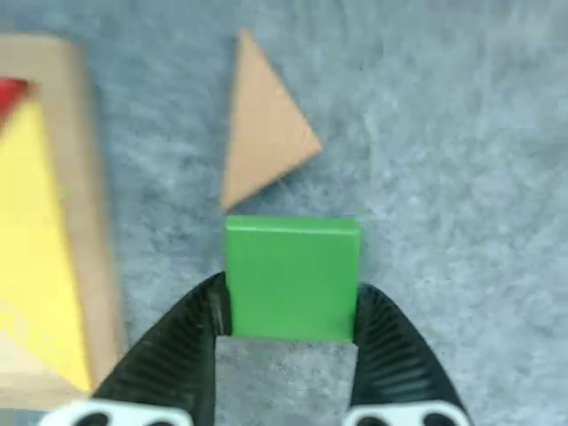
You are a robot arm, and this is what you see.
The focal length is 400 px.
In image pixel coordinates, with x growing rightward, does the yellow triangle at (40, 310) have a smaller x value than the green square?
yes
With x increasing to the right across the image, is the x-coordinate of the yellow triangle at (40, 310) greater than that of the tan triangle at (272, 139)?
no
